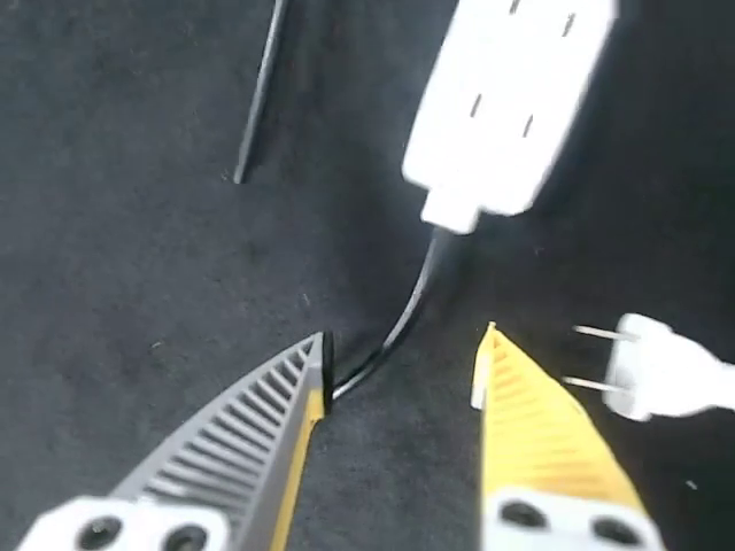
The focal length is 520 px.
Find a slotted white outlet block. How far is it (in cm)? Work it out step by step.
Location: (511, 98)
Edge pixels: (430, 76), (570, 129)
Span in the image = sqrt((570 - 430)^2 + (129 - 76)^2) = 150 px
Physical span ≈ 3.2 cm
Depth = focal length * physical span / span in the image = 520 * 3.2 / 150 = 11.1 cm
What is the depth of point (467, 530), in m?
0.15
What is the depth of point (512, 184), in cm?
11.4
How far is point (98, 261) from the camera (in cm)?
14.7
